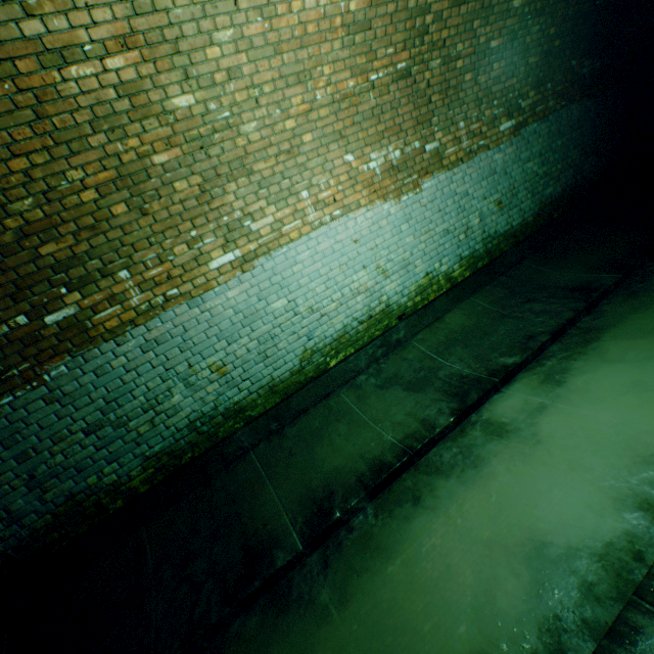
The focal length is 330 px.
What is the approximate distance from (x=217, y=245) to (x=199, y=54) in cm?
169

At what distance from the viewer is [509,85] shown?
5.16 m

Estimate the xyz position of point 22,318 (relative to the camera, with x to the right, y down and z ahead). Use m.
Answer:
(-2.78, -0.08, 2.99)

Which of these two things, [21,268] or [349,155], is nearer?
[21,268]

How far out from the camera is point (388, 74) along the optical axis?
4.07 metres

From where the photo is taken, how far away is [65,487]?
10.6ft

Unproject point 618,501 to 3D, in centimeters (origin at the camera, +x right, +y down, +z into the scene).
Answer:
(184, 110, 206)

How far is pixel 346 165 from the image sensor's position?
13.6ft

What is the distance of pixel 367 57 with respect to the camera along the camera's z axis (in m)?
3.83

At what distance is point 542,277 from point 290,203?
3917 mm

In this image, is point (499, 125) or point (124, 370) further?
point (499, 125)

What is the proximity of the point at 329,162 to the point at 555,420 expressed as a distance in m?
3.65

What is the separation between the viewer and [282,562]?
2.64 m

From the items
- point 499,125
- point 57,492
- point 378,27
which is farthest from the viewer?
point 499,125

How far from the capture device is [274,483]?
11.2 feet

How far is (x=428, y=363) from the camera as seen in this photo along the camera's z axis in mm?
4184

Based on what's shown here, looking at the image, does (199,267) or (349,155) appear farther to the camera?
(349,155)

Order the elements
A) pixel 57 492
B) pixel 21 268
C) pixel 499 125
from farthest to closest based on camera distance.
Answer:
pixel 499 125 > pixel 57 492 > pixel 21 268

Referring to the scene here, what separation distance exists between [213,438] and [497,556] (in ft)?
9.66

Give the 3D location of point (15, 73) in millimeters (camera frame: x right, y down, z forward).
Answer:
(-2258, -1843, 2373)

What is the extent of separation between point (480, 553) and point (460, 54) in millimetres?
5826

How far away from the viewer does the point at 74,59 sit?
98.4 inches

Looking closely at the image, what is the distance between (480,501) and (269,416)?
236 cm
